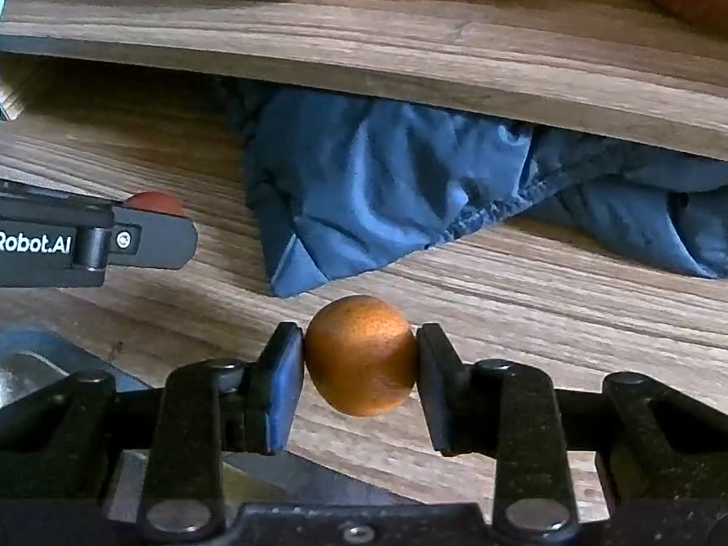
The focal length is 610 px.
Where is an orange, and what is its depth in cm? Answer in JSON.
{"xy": [359, 346], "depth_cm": 13.4}
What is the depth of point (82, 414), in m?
0.075
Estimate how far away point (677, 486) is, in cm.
5.8
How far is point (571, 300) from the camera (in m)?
0.196
